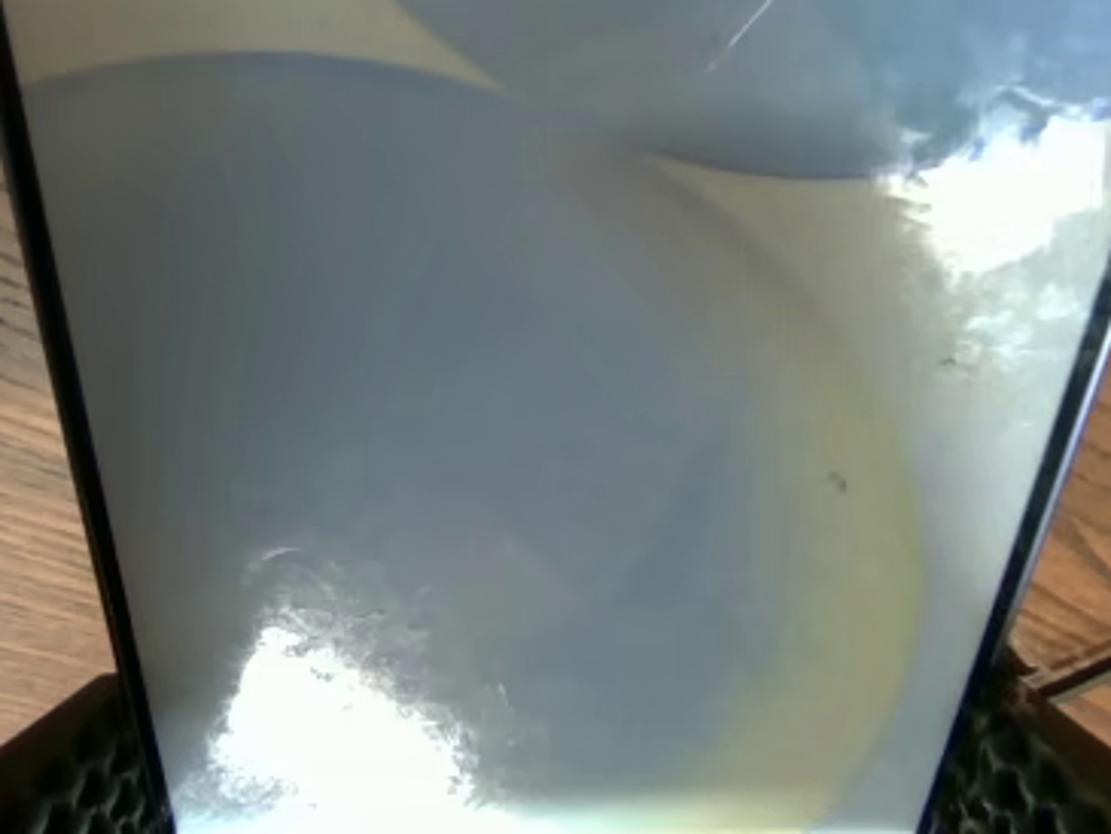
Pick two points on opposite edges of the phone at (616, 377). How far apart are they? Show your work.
True size ≈ 7.4 cm
Opposite edges: (56, 377), (1097, 377)
Size in the image = 1097 - 56 = 1041 px
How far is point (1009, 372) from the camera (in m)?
0.07
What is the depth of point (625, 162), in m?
0.06
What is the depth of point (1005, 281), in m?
0.07
